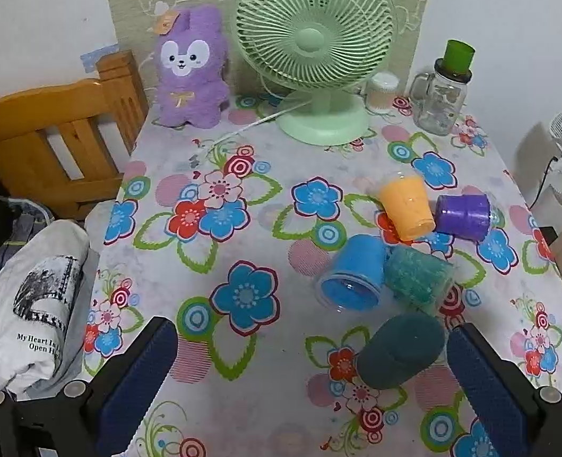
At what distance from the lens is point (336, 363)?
348mm

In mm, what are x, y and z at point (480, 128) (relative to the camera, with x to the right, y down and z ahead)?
(438, -225, 602)

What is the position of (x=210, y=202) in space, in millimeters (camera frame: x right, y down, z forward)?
(-107, -39, 487)

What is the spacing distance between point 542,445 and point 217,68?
23.99 inches

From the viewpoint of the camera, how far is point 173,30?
1.559 feet

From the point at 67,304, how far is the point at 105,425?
58.1 centimetres

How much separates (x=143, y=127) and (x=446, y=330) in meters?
0.639

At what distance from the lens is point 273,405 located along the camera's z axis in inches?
12.69

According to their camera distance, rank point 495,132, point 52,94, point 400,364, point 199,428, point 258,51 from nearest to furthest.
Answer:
point 400,364 < point 199,428 < point 258,51 < point 52,94 < point 495,132

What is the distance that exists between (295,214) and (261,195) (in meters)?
0.062

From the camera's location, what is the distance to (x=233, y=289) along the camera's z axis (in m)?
0.405

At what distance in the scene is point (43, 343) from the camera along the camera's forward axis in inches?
16.46

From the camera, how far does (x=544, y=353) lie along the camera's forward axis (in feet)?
1.063

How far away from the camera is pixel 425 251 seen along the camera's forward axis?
43.0cm

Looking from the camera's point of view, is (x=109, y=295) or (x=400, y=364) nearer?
(x=400, y=364)

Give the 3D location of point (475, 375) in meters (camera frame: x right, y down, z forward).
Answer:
(0.059, 0.046, 0.079)

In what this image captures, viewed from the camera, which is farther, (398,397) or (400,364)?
(398,397)

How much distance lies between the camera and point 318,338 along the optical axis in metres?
0.367

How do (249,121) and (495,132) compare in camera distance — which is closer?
(249,121)

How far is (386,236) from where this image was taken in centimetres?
44.3

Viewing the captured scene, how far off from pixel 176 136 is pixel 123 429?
579 mm

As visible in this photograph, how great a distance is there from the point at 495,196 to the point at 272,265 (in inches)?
16.16

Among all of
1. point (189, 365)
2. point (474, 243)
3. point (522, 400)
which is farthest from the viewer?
point (474, 243)
